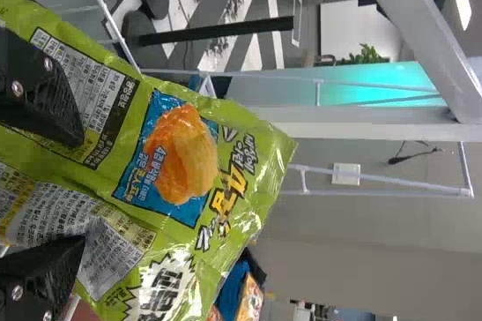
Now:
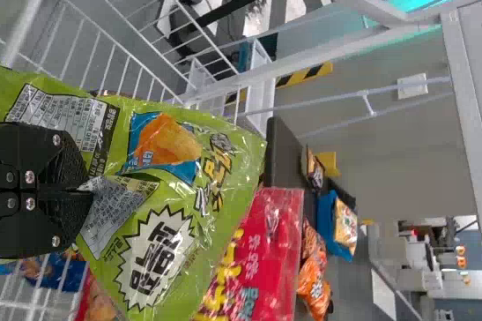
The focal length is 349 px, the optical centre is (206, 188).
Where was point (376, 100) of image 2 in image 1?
[312, 179]
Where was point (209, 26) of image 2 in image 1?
[163, 46]
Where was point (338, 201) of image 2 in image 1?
[249, 276]
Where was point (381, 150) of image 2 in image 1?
[304, 230]
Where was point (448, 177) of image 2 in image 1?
[359, 274]
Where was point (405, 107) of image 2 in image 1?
[336, 194]
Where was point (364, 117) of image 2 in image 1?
[296, 192]
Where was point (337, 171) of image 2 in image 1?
[255, 240]
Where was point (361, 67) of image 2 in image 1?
[304, 139]
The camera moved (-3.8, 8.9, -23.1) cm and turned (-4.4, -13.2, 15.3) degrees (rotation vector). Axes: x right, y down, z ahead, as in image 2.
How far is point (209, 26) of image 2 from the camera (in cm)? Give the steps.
Match in image 1: (163, 46)
Lens distortion: small
Corrected for the turn = (163, 46) rotated by (4.4, 13.2, -15.3) degrees = (202, 22)
Shift in x = 202 - 209 = -7 px, too small to triangulate
Depth by eye ≈ 251.4 cm
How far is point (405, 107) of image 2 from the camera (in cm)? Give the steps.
Match in image 1: (336, 194)
Lens distortion: small
Corrected for the turn = (336, 194) rotated by (4.4, 13.2, -15.3) degrees = (431, 116)
Shift in x = 431 - 405 = 26 px
Pixels from centre = 431 - 206 = 225 px
Depth = (focal length · move right - pixels from centre · move ahead) / shift = (349 · (-3.8) - 225 · (-23.1)) / 26 = (-1326.2 - (-5197.5)) / 26 = 3871.3 / 26 = 148.9 cm
